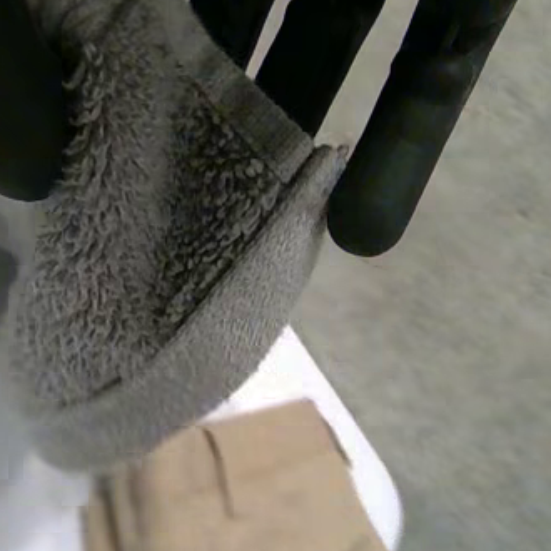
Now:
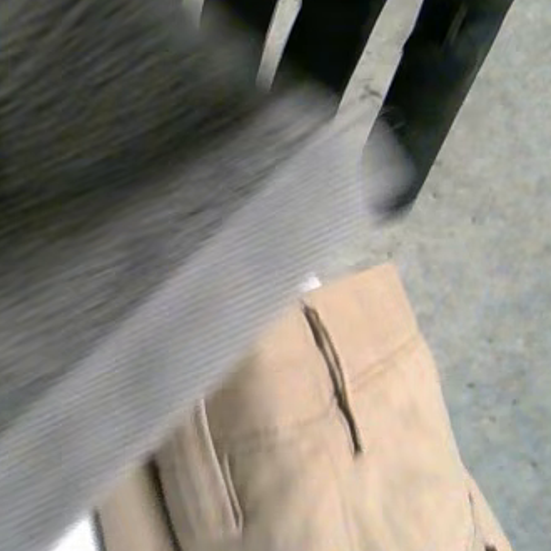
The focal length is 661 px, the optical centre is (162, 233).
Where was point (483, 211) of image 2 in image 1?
[461, 343]
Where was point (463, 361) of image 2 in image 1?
[464, 468]
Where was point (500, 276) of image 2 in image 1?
[483, 396]
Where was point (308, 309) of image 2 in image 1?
[206, 431]
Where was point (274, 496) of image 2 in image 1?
[158, 528]
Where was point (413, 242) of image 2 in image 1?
[409, 367]
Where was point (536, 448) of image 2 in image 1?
[542, 549]
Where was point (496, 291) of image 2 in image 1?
[483, 408]
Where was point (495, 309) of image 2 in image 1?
[484, 424]
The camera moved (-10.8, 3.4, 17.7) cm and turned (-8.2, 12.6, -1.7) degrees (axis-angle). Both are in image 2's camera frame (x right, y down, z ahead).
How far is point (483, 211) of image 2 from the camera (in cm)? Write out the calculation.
In image 1: (461, 343)
Lens distortion: small
Corrected for the turn = (461, 343) rotated by (8.2, -12.6, 1.7) degrees = (295, 249)
Disparity in x = 295 - 483 = -188 px
Pixels from centre = 295 - 162 = 133 px
Depth = (focal length · move right - pixels from centre · move ahead) / disparity = (661 · (-10.8) - 133 · 17.7) / (-188) = (-7138.8 - 2354.1) / (-188) = -9492.9 / (-188) = 50.5 cm
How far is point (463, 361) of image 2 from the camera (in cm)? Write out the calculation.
In image 1: (464, 468)
Lens distortion: small
Corrected for the turn = (464, 468) rotated by (8.2, -12.6, 1.7) degrees = (289, 359)
Disparity in x = 289 - 463 = -174 px
Pixels from centre = 289 - 162 = 127 px
Depth = (focal length · move right - pixels from centre · move ahead) / disparity = (661 · (-10.8) - 127 · 17.7) / (-174) = (-7138.8 - 2247.9) / (-174) = -9386.7 / (-174) = 53.9 cm
